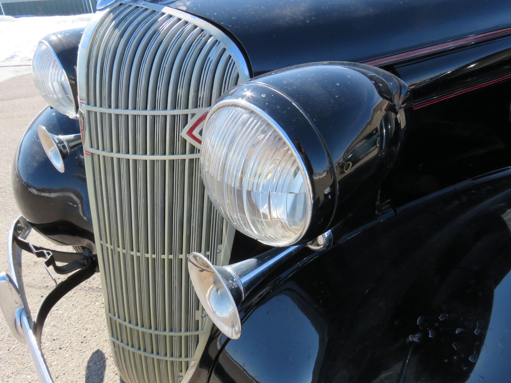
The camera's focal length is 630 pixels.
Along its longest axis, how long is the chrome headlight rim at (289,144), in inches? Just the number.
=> 8.8
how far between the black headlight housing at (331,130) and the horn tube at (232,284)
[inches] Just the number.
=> 12.7
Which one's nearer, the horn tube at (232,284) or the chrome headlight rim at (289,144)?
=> chrome headlight rim
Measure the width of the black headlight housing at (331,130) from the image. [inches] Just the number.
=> 8.6
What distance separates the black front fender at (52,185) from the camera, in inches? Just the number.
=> 62.2
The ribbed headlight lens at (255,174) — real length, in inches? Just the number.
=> 9.2
